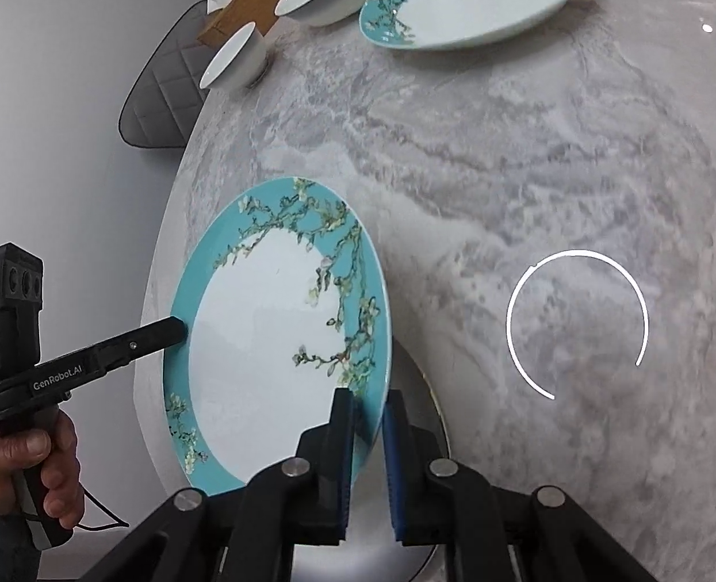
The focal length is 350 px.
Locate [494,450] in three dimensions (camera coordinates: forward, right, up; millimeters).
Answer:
(145, 64, -74)

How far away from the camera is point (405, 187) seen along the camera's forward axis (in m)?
0.22

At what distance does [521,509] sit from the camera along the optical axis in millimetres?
61

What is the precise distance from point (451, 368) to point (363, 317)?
0.217 feet

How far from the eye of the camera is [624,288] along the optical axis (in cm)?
12.6

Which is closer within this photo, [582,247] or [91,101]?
[582,247]

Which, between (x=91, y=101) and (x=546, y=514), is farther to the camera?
(x=91, y=101)

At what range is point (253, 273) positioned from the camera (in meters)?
0.19

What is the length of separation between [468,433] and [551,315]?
6.9 centimetres

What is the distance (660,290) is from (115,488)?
1.15 meters

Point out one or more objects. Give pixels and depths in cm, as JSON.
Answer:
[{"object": "plain white plate", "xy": [363, 567], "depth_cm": 16.3}, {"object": "padded chair", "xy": [162, 90], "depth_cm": 73.3}]

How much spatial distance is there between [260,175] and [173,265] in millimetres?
190

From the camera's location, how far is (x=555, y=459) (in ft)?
0.42

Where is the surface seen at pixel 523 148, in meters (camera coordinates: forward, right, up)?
(0.172, 0.092, 0.081)

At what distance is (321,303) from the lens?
0.15m

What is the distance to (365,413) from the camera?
11.7 centimetres

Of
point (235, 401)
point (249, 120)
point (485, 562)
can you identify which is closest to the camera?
point (485, 562)

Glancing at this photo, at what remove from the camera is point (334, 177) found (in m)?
0.26
